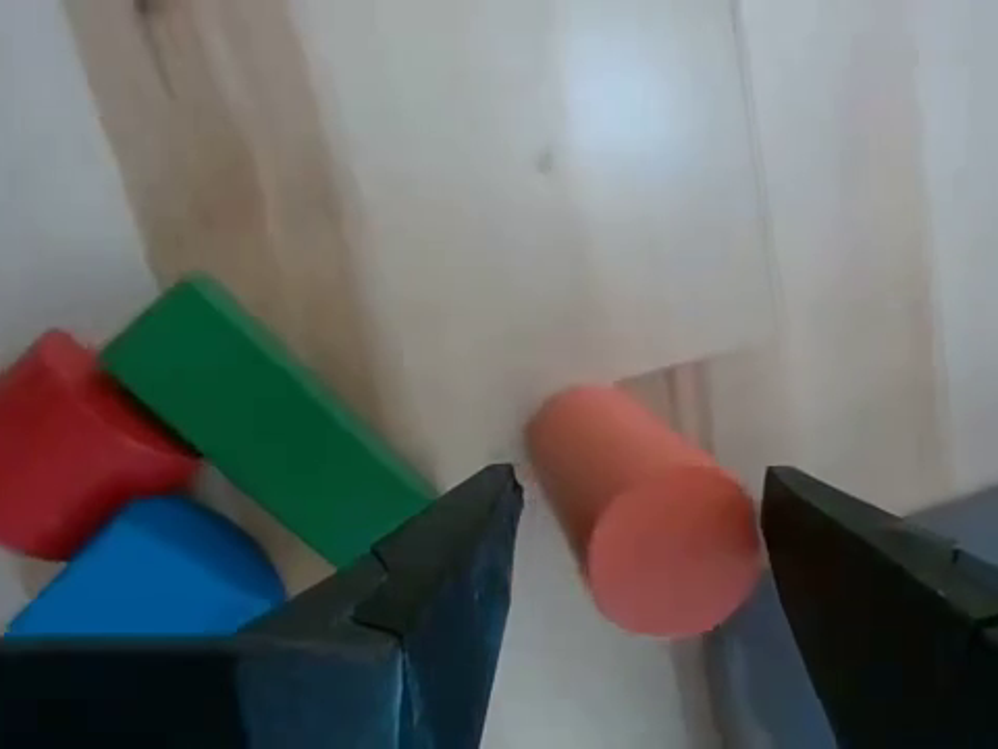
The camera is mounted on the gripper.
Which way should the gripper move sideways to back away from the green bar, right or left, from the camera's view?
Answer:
right
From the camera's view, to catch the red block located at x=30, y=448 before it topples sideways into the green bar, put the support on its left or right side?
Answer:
right
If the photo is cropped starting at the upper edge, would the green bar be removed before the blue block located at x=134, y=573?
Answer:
yes
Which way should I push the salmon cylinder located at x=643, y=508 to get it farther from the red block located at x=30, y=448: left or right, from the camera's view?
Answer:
right
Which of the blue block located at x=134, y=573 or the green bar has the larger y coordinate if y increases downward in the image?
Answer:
the blue block
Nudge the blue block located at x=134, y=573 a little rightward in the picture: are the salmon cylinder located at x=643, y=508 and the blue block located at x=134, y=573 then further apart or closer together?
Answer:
closer together
